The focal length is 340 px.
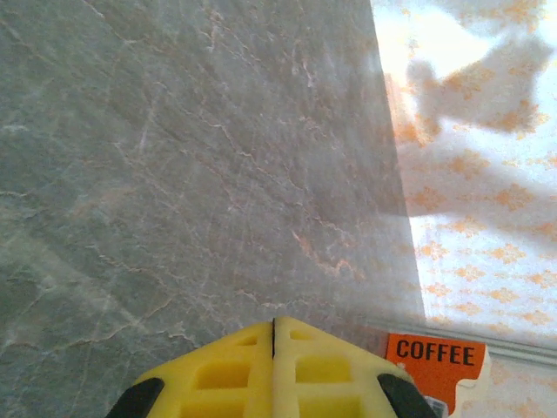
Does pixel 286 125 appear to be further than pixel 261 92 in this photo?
Yes

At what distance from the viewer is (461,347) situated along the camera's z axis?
446 mm

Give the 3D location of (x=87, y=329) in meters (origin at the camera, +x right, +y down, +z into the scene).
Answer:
(-0.063, 0.040, 0.114)

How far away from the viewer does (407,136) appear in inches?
20.35

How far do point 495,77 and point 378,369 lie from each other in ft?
1.553

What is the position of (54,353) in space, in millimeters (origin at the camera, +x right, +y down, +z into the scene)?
(-68, 45, 105)

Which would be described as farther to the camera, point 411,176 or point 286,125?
point 411,176

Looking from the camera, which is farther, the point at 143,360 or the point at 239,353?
the point at 143,360

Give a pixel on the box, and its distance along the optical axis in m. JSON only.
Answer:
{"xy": [434, 360], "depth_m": 0.451}

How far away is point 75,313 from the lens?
4.35 inches

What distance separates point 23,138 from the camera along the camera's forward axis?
9.7 centimetres

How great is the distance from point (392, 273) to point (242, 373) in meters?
0.490

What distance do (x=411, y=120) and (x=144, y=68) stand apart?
1.466ft

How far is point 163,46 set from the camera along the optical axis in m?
0.140

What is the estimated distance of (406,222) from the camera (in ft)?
1.999

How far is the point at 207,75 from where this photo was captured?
0.163m

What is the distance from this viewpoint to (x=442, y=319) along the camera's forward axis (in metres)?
0.862

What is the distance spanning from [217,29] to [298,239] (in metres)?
0.143
